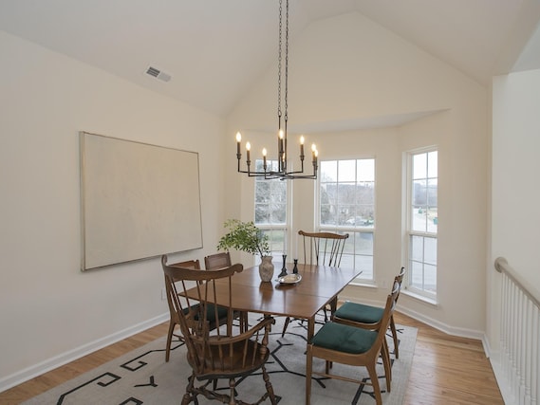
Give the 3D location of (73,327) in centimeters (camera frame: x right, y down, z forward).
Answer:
(-171, 109, 296)

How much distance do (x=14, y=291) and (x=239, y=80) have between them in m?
3.24

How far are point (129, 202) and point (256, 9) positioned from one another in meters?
2.40

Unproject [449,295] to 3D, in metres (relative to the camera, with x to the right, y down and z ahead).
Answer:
(1.92, 0.99, 3.52)

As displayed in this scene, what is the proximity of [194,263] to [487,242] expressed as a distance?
283cm

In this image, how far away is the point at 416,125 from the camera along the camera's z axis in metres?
3.95

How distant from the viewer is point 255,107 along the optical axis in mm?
4570

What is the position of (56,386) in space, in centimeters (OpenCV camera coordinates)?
(-159, 138, 255)

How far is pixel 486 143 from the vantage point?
10.7 feet

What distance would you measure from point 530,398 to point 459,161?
2.21 m

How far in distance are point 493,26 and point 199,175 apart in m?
3.37

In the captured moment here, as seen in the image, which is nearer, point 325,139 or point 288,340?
point 288,340

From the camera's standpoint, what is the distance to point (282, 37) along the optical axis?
409 cm

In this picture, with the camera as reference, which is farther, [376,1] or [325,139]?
[325,139]

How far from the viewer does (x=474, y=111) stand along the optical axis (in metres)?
3.33

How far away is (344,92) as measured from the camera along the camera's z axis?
4.01 meters

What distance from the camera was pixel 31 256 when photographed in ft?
8.78

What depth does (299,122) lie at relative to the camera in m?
4.29

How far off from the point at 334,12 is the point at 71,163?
3.29 m

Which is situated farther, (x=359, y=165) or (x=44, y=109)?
(x=359, y=165)

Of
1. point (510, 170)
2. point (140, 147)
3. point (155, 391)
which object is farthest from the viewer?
point (140, 147)

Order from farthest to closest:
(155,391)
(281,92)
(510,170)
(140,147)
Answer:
1. (281,92)
2. (140,147)
3. (510,170)
4. (155,391)

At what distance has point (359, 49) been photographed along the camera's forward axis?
3.91m
